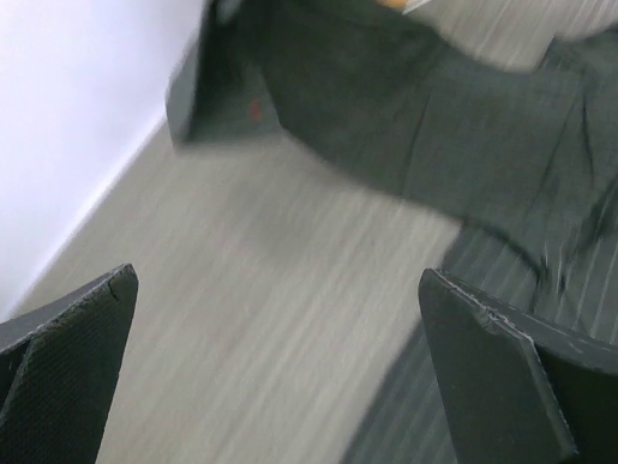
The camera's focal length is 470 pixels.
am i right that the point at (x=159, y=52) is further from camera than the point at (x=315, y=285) Yes.
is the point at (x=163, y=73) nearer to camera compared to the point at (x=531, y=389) No.
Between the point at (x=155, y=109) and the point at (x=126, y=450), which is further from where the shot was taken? point at (x=155, y=109)
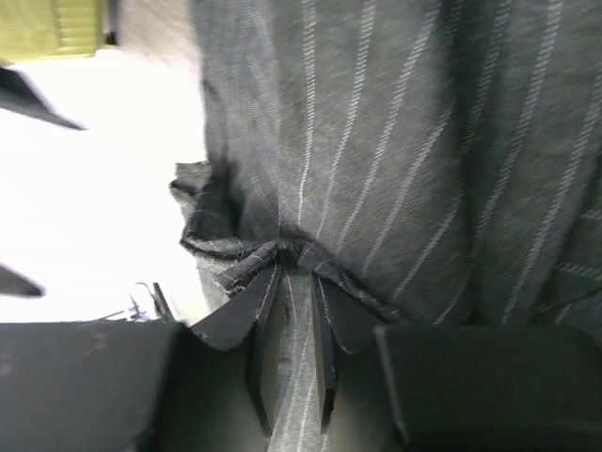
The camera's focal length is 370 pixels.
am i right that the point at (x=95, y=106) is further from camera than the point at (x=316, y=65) Yes.
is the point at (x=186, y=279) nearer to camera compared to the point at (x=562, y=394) No.
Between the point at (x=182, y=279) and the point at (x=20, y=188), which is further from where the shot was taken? point at (x=20, y=188)
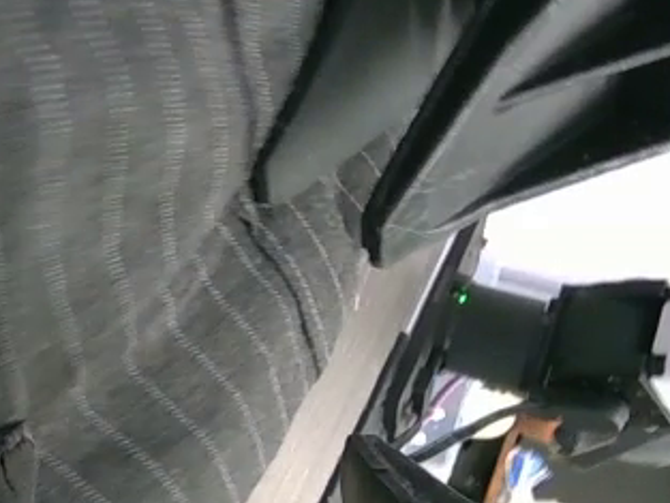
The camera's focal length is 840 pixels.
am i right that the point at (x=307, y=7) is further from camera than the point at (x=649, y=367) No.
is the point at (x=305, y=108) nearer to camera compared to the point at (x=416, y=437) Yes.
